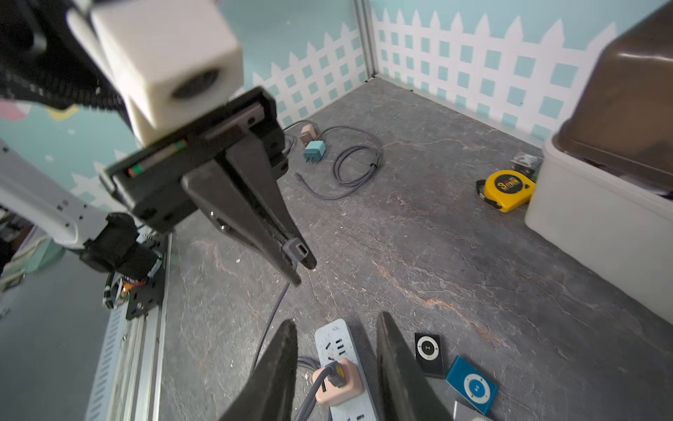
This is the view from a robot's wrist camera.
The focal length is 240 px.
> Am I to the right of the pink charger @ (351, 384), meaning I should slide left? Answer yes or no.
no
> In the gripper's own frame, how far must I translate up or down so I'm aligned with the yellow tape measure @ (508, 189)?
down: 4.8 cm
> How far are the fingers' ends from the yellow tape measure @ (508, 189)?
around 36.2 cm
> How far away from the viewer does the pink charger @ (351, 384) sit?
around 22.4 cm
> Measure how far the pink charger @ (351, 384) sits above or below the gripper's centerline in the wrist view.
down: 15.5 cm
